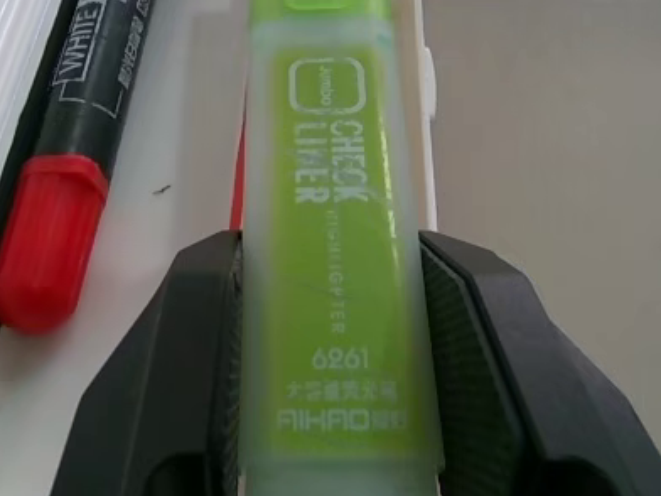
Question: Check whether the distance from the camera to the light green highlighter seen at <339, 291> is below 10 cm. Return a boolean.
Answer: True

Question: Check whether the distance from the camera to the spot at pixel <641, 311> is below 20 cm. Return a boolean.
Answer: True

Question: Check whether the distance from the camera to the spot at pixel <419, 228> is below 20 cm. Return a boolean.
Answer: True

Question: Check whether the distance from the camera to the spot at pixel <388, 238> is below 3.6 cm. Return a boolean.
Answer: False

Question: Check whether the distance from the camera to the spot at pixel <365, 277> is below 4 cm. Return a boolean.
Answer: False

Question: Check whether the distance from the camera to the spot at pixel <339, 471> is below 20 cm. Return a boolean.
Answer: True

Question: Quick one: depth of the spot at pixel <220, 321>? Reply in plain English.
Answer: Roughly 7 cm.

